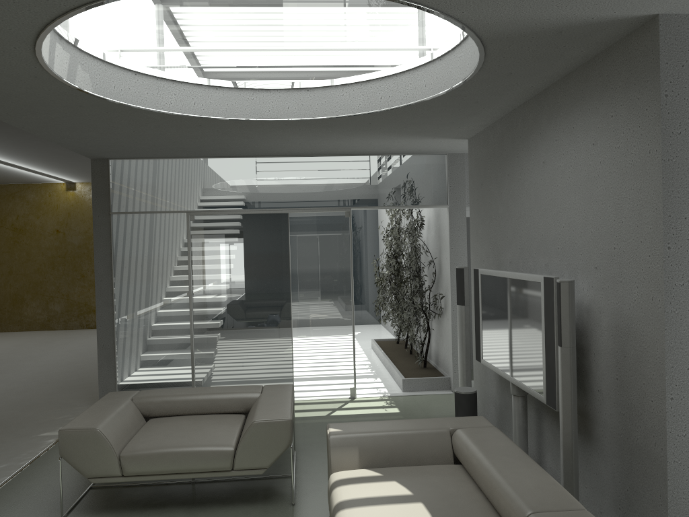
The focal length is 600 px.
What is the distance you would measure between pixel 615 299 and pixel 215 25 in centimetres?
271

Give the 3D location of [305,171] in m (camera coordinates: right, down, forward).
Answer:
(-0.43, -0.96, 6.59)

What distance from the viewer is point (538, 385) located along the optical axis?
12.1 feet

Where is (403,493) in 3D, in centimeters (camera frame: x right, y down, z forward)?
(30, 118, 300)

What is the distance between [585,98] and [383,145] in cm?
279

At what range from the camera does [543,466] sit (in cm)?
423

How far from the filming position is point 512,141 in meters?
4.66

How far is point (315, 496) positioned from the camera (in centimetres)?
402

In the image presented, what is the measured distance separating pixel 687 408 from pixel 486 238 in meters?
2.78

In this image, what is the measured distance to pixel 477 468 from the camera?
3.02 m

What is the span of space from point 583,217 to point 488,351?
1.55 m

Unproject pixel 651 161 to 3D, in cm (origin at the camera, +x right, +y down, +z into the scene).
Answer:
(145, -46, 283)

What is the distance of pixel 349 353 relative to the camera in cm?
662

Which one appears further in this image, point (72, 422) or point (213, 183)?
point (213, 183)

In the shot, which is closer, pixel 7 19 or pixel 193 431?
pixel 7 19

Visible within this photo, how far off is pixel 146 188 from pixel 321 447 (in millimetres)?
3395

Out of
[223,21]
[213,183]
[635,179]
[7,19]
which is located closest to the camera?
[7,19]

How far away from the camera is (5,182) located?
13.1 m

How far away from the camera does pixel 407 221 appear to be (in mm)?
9329

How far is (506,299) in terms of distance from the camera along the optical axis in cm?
424

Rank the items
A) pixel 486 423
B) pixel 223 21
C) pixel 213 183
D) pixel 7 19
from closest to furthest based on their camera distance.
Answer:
pixel 7 19
pixel 223 21
pixel 486 423
pixel 213 183

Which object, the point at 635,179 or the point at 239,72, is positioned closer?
the point at 635,179

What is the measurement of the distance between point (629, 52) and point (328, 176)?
397 cm
